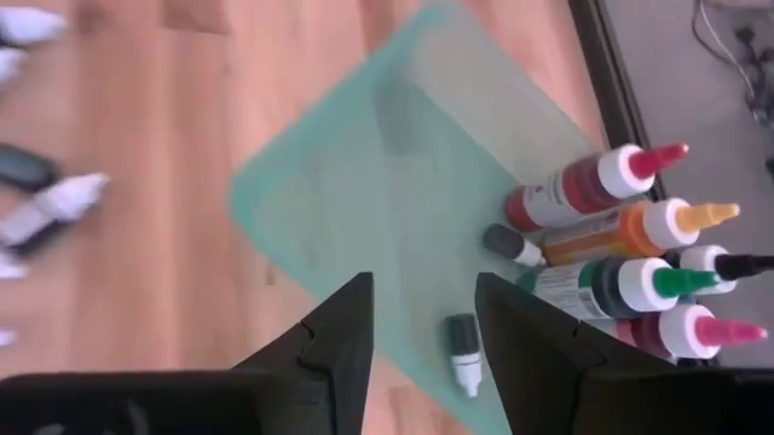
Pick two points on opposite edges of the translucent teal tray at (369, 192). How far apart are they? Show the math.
Physical size ≈ 16.5 cm
Opposite edges: (376, 299), (547, 98)
Size in the image = sqrt((547 - 376)^2 + (299 - 98)^2) = 264 px
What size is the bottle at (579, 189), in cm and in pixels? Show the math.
Physical size ≈ 11.8 cm
Opposite edges: (508, 217), (688, 148)
Size in the image = sqrt((688 - 508)^2 + (217 - 148)^2) = 193 px
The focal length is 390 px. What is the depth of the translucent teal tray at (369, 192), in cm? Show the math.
Distance from the camera = focal length * physical size / size in the image = 390 * 16.5 / 264 = 24.4 cm
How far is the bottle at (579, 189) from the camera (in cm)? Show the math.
Distance from the camera = focal length * physical size / size in the image = 390 * 11.8 / 193 = 23.8 cm
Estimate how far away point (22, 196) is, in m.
0.191
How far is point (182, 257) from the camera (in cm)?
21.1
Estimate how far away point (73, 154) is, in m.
0.204
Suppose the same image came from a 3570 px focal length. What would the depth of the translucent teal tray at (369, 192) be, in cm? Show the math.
Distance from the camera = focal length * physical size / size in the image = 3570 * 16.5 / 264 = 223.1 cm
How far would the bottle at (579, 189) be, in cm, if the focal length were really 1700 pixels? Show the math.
Distance from the camera = focal length * physical size / size in the image = 1700 * 11.8 / 193 = 103.9 cm
